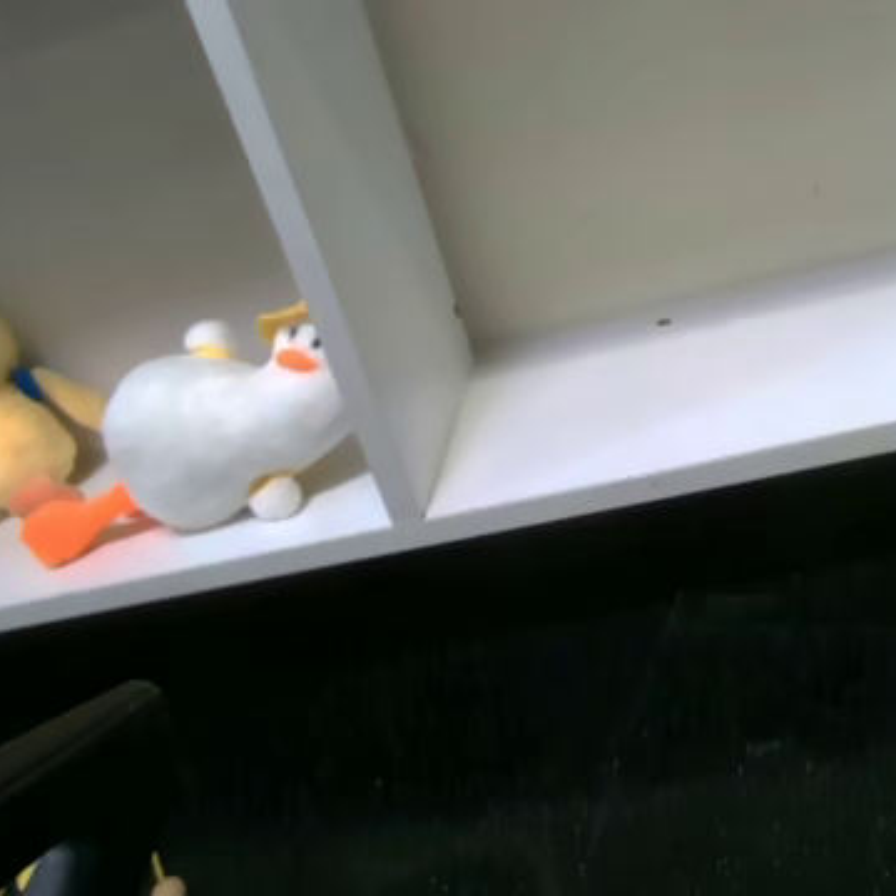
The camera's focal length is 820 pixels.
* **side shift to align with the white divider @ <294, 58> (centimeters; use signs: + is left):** 10.2
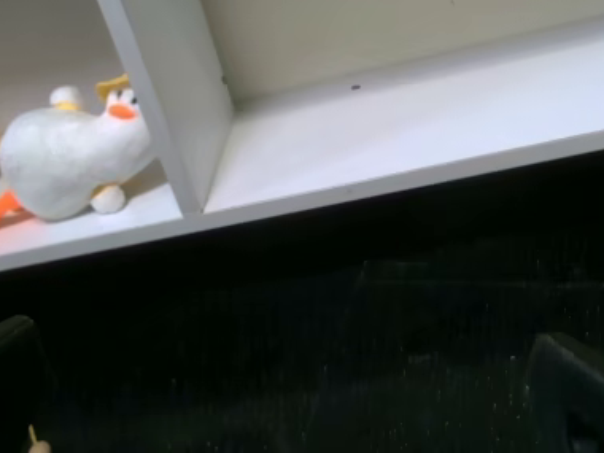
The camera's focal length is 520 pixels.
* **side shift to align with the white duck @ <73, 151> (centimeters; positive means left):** 14.5
